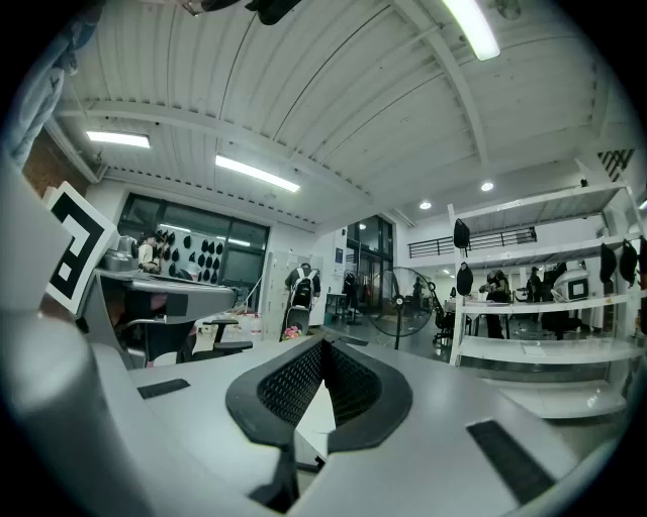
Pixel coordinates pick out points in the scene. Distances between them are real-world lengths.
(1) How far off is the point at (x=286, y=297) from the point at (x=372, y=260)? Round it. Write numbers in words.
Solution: four hundred three centimetres
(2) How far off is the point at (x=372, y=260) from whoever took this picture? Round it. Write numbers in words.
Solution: five hundred ninety-six centimetres
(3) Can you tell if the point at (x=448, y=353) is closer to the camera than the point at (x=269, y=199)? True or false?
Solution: true
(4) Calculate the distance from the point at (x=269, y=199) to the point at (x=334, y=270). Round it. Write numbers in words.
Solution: two hundred fifty-six centimetres
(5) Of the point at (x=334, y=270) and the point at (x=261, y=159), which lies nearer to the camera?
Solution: the point at (x=261, y=159)
